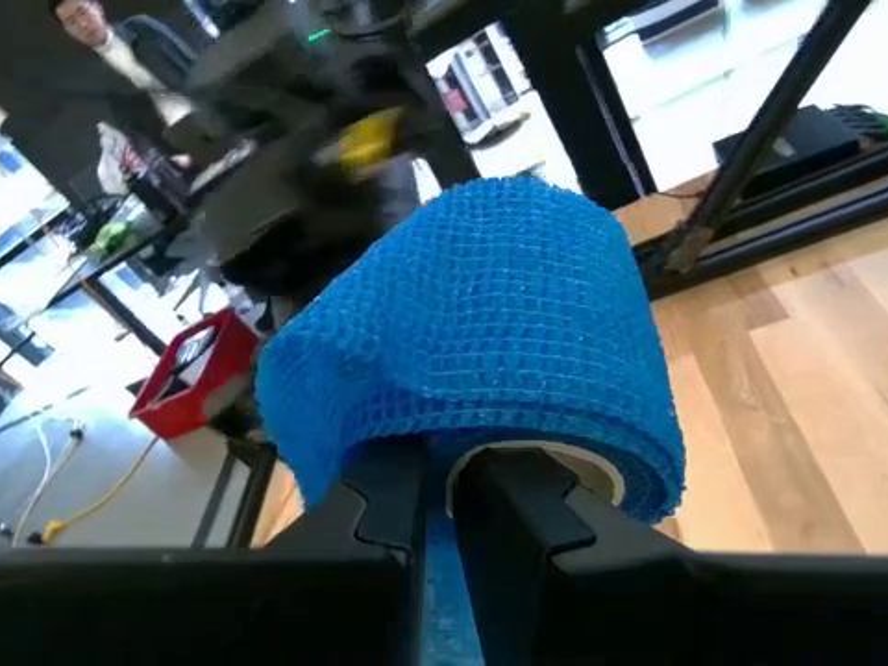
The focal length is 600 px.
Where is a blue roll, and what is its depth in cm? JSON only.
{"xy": [476, 341], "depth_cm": 9.2}
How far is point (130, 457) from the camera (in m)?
2.806
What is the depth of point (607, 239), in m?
0.114
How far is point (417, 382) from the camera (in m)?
0.090
